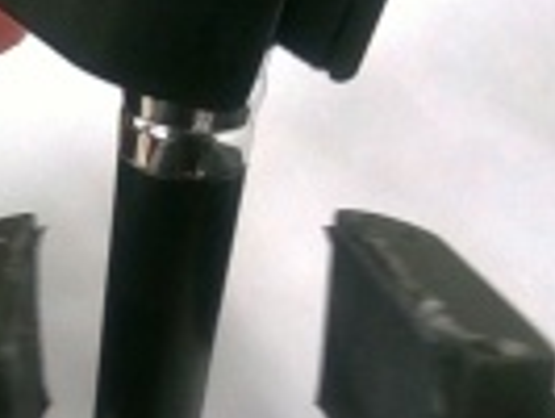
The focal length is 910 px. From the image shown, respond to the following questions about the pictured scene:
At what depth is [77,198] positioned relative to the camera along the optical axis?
29.1 cm

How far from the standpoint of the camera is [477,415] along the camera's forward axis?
0.256 ft

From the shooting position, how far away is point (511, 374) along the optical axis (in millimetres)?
78

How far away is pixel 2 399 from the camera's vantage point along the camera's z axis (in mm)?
75

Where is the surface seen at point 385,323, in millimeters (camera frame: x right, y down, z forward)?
(10, 11, 92)

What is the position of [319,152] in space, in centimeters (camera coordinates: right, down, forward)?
(1.0, -1.5, 25.5)

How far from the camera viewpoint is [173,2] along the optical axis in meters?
0.06

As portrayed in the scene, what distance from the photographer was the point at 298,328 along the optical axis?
0.710 ft

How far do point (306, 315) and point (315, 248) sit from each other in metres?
0.02

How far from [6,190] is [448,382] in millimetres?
260

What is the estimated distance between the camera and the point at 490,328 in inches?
3.22

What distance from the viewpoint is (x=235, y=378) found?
8.43 inches

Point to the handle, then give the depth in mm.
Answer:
[164, 382], 94 mm
